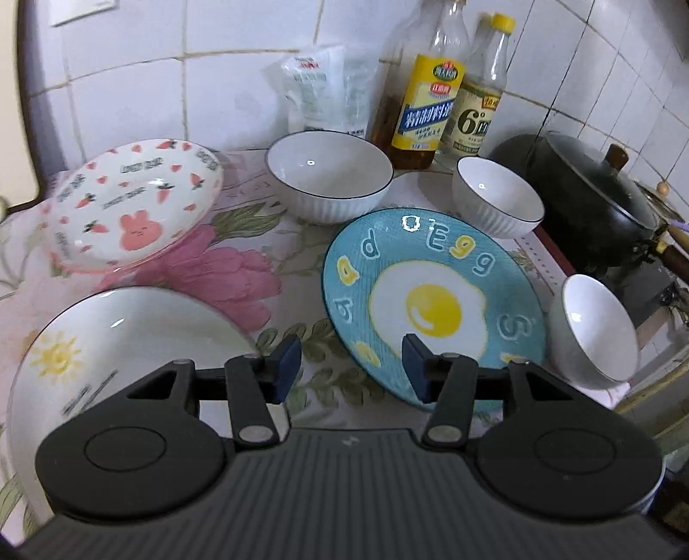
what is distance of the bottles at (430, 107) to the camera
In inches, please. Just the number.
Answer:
13.9
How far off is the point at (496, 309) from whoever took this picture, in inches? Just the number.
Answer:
10.8
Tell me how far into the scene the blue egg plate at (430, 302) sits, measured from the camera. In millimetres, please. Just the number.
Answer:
270
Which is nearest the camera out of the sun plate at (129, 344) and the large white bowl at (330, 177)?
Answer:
sun plate
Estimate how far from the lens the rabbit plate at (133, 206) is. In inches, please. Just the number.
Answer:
10.9
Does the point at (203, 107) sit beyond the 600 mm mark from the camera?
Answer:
No
